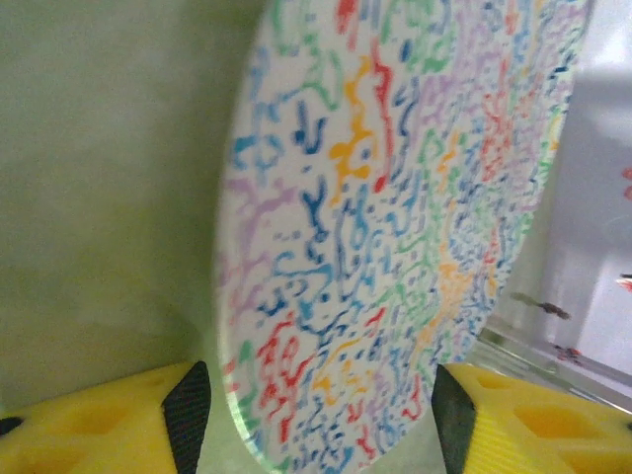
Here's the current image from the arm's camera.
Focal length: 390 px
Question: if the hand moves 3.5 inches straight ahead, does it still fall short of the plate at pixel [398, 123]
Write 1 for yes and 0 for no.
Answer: 0

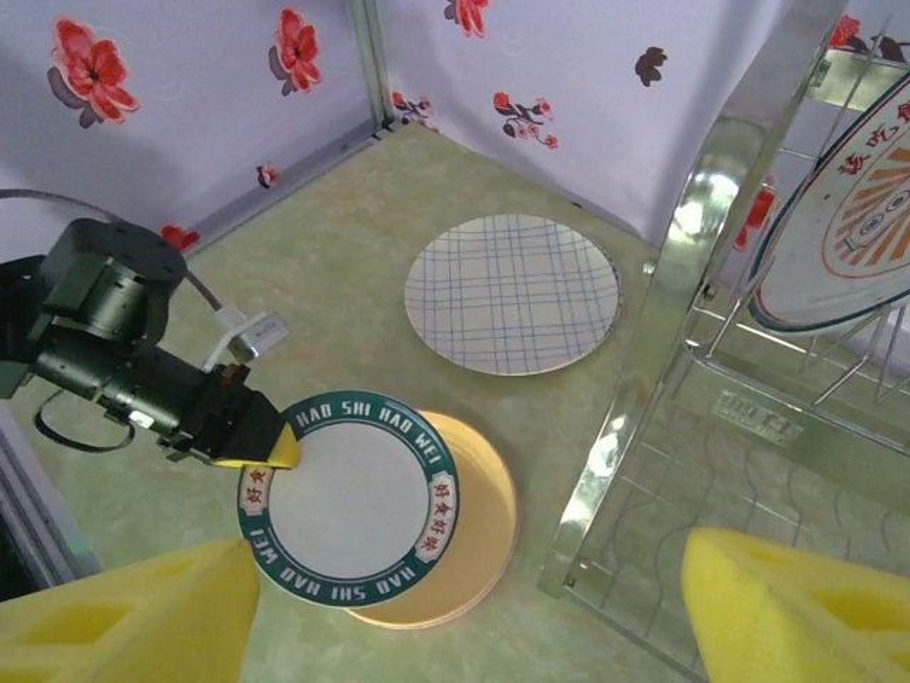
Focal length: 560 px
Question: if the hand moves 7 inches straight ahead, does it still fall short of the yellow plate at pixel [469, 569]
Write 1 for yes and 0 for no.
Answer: 1

